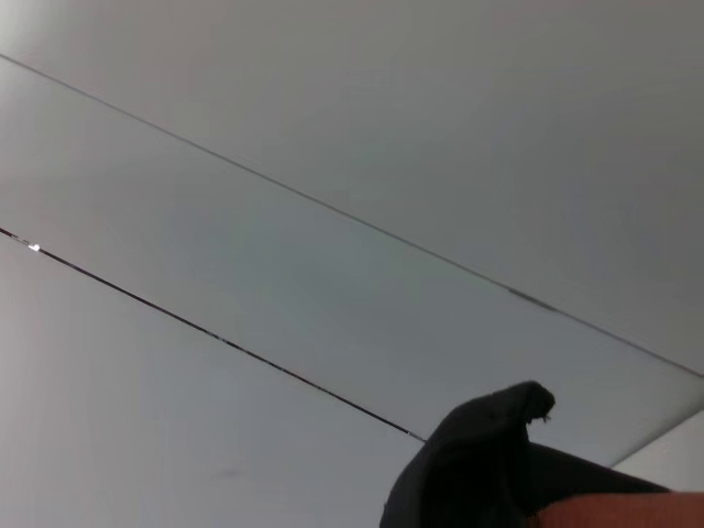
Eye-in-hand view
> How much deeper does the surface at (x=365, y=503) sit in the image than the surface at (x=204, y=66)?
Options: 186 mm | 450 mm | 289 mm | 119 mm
289 mm
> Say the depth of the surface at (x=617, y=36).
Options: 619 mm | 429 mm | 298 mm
429 mm
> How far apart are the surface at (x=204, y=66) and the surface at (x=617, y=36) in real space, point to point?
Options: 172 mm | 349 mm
349 mm
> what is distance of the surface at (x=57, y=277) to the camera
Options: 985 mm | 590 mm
985 mm
